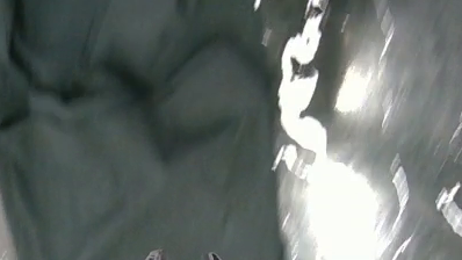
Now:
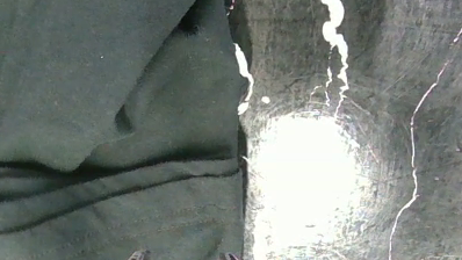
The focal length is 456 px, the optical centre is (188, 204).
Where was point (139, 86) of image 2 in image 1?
out of view
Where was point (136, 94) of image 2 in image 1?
out of view
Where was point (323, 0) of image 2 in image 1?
out of view
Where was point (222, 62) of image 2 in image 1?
out of view
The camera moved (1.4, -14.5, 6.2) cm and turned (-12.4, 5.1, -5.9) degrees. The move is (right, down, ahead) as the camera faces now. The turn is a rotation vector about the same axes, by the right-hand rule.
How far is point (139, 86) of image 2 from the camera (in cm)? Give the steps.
Same point in image 1: out of view, so can't triangulate
Estimated depth ≈ 17.5 cm
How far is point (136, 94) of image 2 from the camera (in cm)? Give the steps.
Same point in image 1: out of view, so can't triangulate
Estimated depth ≈ 17.9 cm
